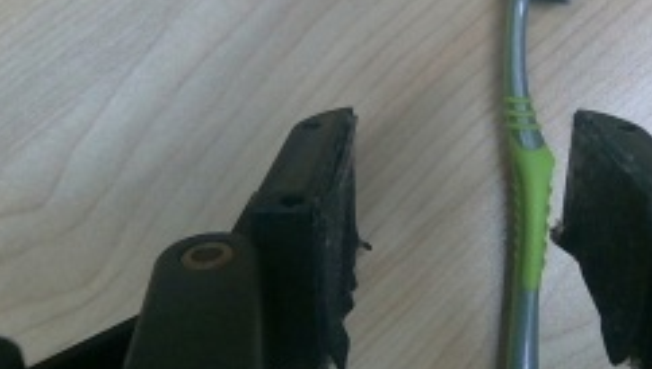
Which is the more distant of point (36, 251) and point (281, 254)?
[A] point (281, 254) [B] point (36, 251)
[B] point (36, 251)
Quick check: how far is point (281, 254) from point (313, 267) in cm?
0.5 cm
How much farther into the scene does point (483, 203) lie than point (313, 267)?
[A] 15.3 cm [B] 8.1 cm
[B] 8.1 cm
For this image, determine the depth of point (497, 101).
[A] 7.8 cm [B] 15.7 cm
[B] 15.7 cm
What's the z-distance of point (427, 246) from the camera?
[A] 3.7 cm [B] 16.2 cm [C] 7.8 cm [D] 33.9 cm
[B] 16.2 cm
Give the depth of point (580, 362) relative to the camera.
[A] 15.9 cm [B] 63.5 cm [C] 31.7 cm
[A] 15.9 cm
